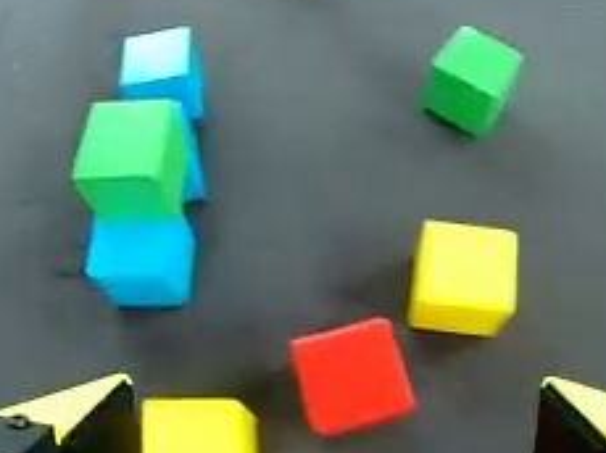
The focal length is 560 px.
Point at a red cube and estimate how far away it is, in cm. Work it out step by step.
Position in the image: (354, 377)
Edges: (297, 393), (404, 364)
Size in the image = √((404 - 297)² + (393 - 364)²) = 111 px
True size ≈ 3.3 cm
Depth = focal length · true size / size in the image = 560 · 3.3 / 111 = 16.6 cm
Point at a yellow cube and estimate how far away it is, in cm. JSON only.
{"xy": [198, 449], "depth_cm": 14.5}
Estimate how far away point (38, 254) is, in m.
0.210
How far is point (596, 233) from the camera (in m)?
0.214
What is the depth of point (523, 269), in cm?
20.6
